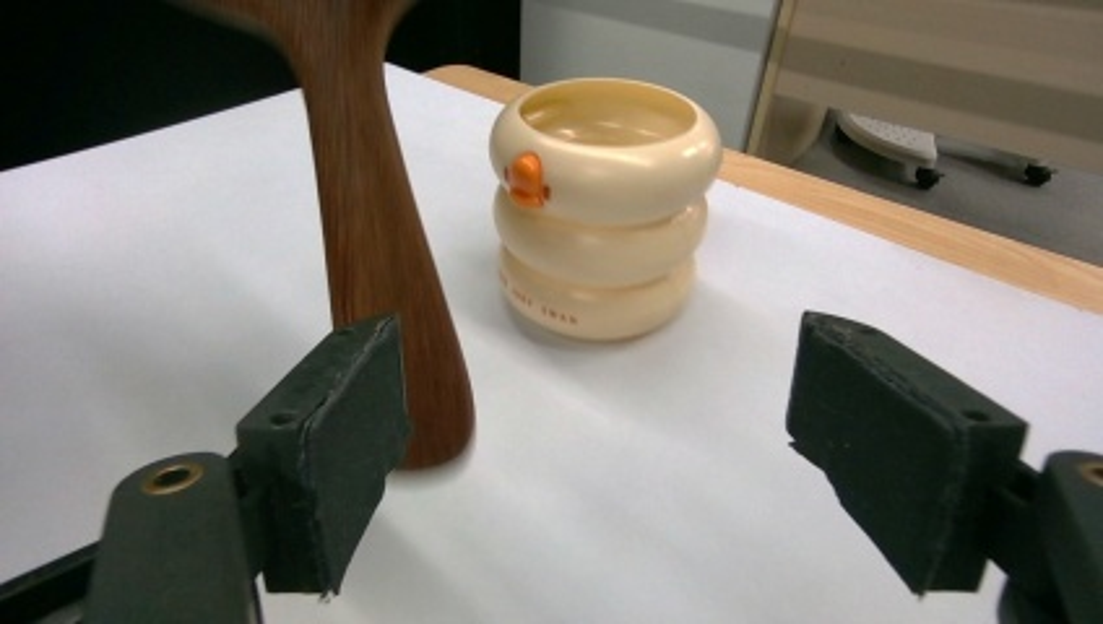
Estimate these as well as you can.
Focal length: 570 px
How wide does the cream ringed cup measure? Measure in cm. -> 9.5 centimeters
distance from camera to the cream ringed cup? Measure in cm. -> 22.5 centimeters
